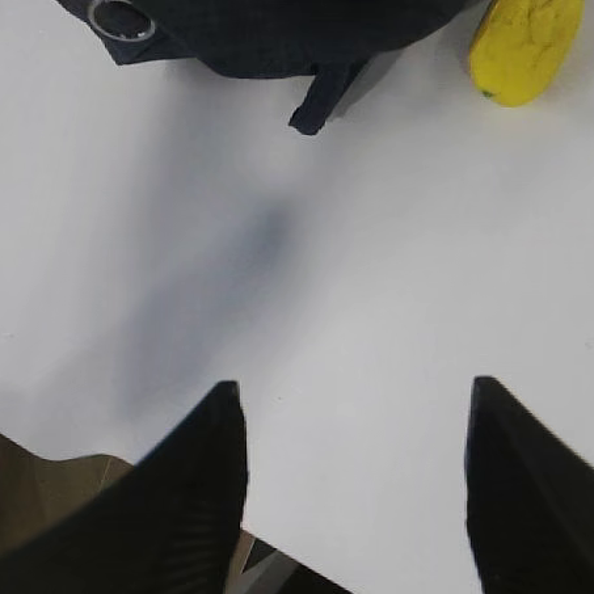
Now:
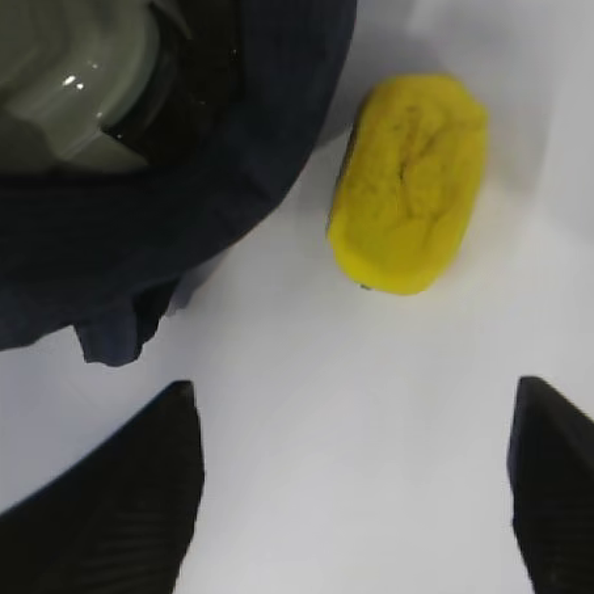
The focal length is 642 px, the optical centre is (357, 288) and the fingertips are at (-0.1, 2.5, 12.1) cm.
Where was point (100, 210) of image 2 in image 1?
out of view
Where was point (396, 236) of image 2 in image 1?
[517, 56]
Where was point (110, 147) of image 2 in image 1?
out of view
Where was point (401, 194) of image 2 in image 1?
[526, 27]
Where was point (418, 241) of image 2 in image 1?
[531, 63]
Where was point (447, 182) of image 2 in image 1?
[557, 26]
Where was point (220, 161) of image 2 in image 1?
out of view
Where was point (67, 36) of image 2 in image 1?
out of view
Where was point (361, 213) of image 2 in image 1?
[497, 37]
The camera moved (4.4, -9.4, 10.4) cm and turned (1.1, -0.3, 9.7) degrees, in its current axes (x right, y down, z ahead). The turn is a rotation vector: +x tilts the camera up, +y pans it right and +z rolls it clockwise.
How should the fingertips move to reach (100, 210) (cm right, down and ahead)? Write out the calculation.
Same point in image 1: out of view, so can't triangulate
Depth by eye ≈ 17.4 cm
Right of the camera = (x - centre x) × depth / focal length = (100 - 357) × 17.4 / 642 = -7.0 cm
Down from the camera = (y - centre y) × depth / focal length = (210 - 288) × 17.4 / 642 = -2.1 cm
Offset = (right, down, depth) - fingertips = (-7.0, -2.1, 17.4) - (-0.1, 2.5, 12.1) = (-6.9, -4.6, 5.3) cm
Between the fingers? no
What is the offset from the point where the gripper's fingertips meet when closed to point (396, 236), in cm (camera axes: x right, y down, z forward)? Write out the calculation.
Same point in image 1: (517, 56)
Lens distortion: small
Corrected for the turn = (517, 56) rotated by (-1.1, 0.3, -9.7) degrees = (479, 46)
Disparity in y = 46 - 236 = -190 px
Pixels from centre = 46 - 288 = -242 px
Depth = (focal length × move down - pixels from centre × move ahead) / disparity = (642 × (-9.4) - (-242) × 10.4) / (-190) = (-6034.8 - (-2516.8)) / (-190) = -3518 / (-190) = 18.5 cm
Right of the camera = (x - centre x) × depth / focal length = (396 - 357) × 18.5 / 642 = 1.1 cm
Down from the camera = (y - centre y) × depth / focal length = (236 - 288) × 18.5 / 642 = -1.5 cm
Offset = (right, down, depth) - fingertips = (1.1, -1.5, 18.5) - (-0.1, 2.5, 12.1) = (1.2, -4.0, 6.4) cm
Between the fingers? no
